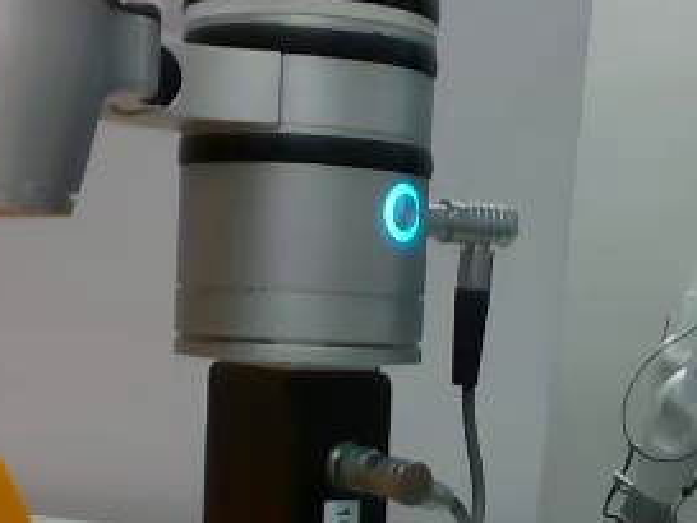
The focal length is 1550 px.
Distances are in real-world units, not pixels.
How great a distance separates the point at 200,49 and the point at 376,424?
0.285ft

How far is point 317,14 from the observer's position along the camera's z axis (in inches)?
12.43

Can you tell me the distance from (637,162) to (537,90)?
1895 millimetres

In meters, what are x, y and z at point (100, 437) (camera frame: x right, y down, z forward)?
(-0.133, 0.095, 0.842)

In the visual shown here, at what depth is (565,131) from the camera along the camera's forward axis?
31.39 inches

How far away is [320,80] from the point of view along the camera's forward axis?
1.041 feet

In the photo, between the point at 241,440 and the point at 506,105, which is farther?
the point at 506,105

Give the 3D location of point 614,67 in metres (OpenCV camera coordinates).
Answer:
(0.448, -0.327, 2.643)

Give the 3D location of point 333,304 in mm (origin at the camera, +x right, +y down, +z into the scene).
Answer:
(-3, 9, 319)

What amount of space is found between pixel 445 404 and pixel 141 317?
0.167 m

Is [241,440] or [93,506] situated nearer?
[241,440]

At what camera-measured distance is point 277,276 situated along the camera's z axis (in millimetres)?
318

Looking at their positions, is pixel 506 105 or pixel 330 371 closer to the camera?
pixel 330 371

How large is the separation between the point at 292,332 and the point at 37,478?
22.18 inches

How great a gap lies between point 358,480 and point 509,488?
0.508 metres

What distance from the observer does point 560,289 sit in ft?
2.632

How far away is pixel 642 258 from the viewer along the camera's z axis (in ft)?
8.715

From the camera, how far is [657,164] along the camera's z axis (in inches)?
103.96

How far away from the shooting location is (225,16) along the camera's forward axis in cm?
31.9

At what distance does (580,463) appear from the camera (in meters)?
2.703

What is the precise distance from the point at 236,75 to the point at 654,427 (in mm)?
1704
